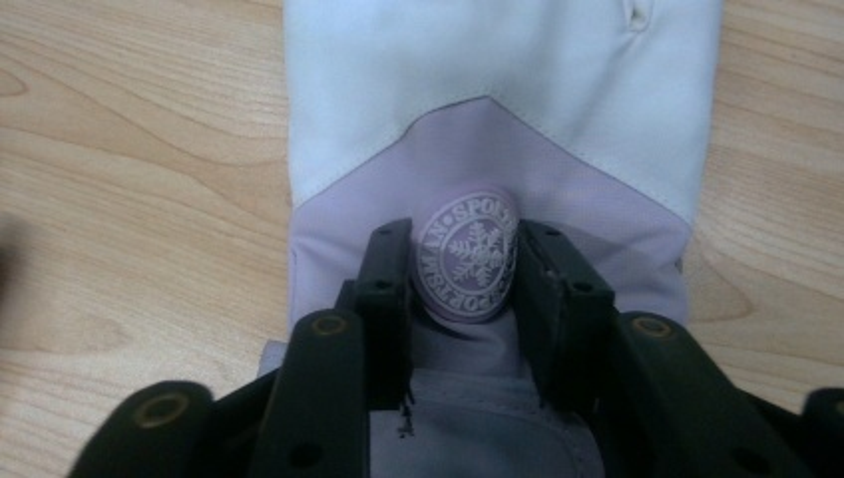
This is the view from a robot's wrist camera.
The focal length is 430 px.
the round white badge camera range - 3.6 inches
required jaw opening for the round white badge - 0.9 inches
